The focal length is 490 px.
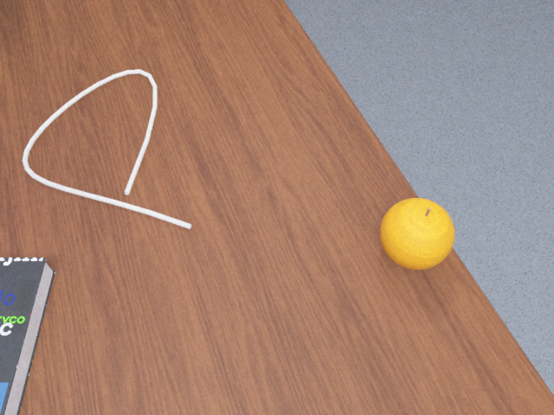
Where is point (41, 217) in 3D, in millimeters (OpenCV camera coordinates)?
(-236, 10, 495)

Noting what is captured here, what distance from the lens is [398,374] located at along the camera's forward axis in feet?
1.383

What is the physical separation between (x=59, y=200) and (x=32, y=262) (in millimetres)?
89

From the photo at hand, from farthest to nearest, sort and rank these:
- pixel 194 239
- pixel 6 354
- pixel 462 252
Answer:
pixel 462 252 > pixel 194 239 > pixel 6 354

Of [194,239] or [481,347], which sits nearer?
[481,347]

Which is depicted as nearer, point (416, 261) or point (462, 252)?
point (416, 261)

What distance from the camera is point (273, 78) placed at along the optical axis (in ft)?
2.049

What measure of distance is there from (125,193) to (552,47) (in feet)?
6.004

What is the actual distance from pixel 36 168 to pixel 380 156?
37.6 cm

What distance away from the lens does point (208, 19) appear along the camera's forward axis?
0.687m

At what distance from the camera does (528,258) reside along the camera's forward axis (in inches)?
51.16

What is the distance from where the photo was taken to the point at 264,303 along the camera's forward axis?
0.453 m

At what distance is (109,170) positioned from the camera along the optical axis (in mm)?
531

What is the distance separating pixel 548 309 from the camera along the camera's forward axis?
1.220 m

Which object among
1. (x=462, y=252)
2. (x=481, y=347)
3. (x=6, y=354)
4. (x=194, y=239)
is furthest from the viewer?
(x=462, y=252)

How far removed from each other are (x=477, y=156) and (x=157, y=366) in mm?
1321

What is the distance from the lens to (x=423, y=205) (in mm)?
447

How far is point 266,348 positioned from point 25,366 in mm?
199

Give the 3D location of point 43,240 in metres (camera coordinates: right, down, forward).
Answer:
(-0.227, 0.032, 0.480)

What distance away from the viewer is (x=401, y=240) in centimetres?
43.9

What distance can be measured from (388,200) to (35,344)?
1.191 feet

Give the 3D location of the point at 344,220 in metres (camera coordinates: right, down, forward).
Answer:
(0.070, 0.013, 0.508)

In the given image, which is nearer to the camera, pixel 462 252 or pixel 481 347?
pixel 481 347
